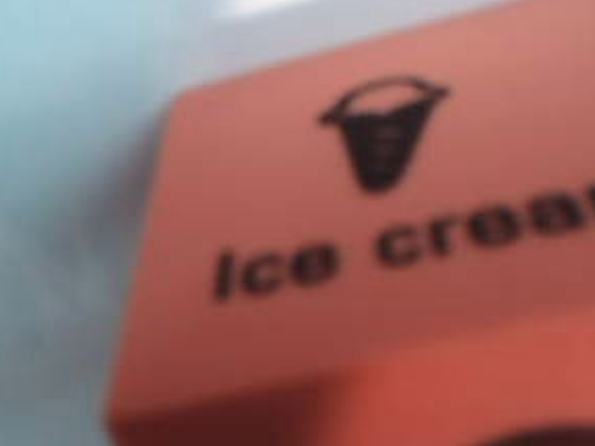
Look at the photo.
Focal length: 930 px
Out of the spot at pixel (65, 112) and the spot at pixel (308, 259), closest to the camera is the spot at pixel (308, 259).
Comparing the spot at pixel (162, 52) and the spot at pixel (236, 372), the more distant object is the spot at pixel (162, 52).
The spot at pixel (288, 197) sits 7.2 cm from the camera.
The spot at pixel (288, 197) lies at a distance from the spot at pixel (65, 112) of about 3.8 cm.
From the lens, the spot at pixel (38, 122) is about 10.0 cm away.
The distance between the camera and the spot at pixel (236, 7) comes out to 9.4 cm.
